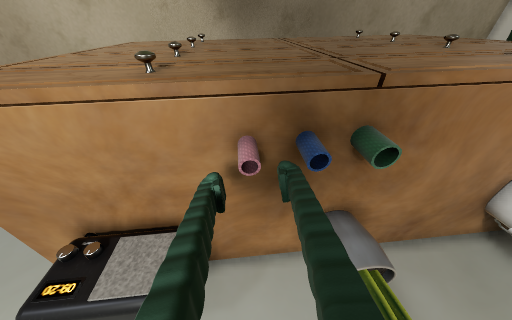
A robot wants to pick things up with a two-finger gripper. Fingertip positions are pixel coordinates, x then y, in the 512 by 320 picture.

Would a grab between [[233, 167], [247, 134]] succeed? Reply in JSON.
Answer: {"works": true}

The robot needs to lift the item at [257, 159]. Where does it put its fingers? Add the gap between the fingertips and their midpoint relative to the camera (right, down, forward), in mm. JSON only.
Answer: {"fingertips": [[230, 156], [265, 152]], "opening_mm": 53, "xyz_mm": [-12, -8, 281]}

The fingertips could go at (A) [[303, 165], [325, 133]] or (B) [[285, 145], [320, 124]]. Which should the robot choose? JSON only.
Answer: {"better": "A", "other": "slips"}

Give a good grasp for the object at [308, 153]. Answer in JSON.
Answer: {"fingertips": [[295, 159], [328, 140]]}

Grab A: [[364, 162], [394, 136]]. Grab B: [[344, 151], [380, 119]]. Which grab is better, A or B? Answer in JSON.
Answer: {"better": "A", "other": "slips"}

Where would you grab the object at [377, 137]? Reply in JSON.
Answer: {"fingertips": [[356, 160], [392, 131]]}

